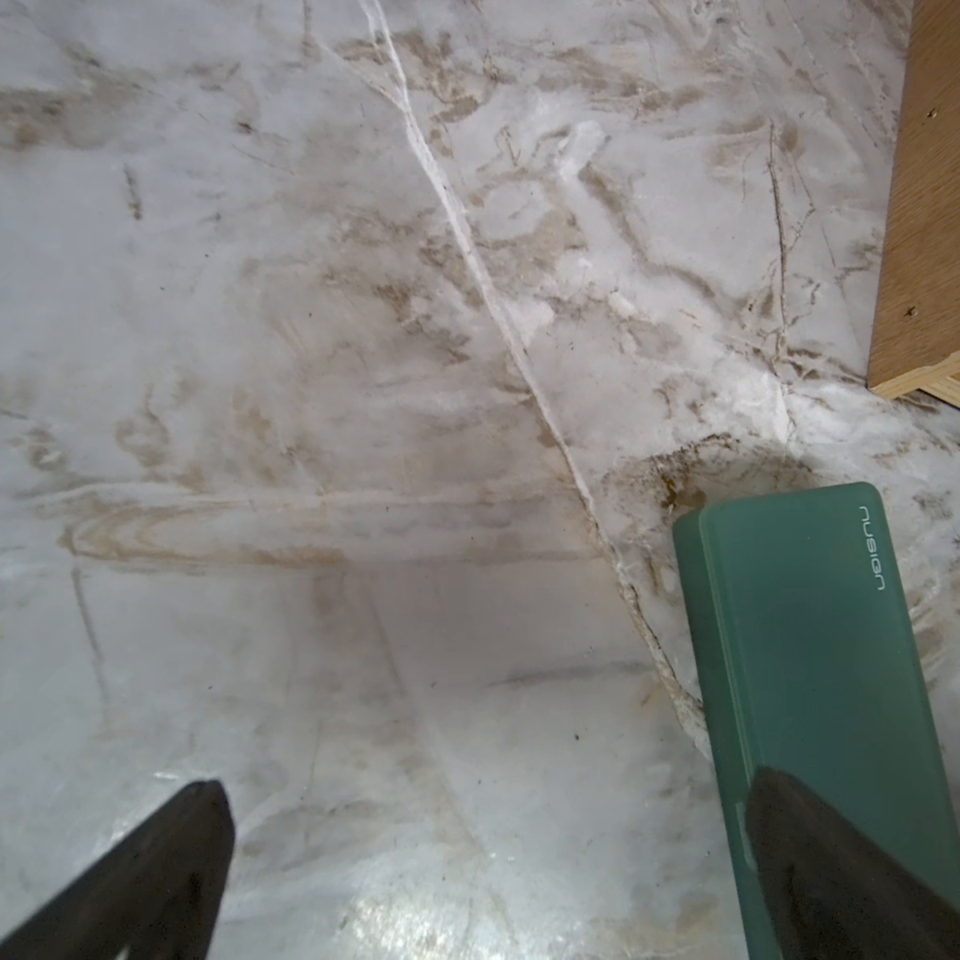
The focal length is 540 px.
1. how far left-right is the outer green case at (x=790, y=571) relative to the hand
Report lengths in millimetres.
96 right
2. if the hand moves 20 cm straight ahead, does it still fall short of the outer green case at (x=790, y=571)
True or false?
False
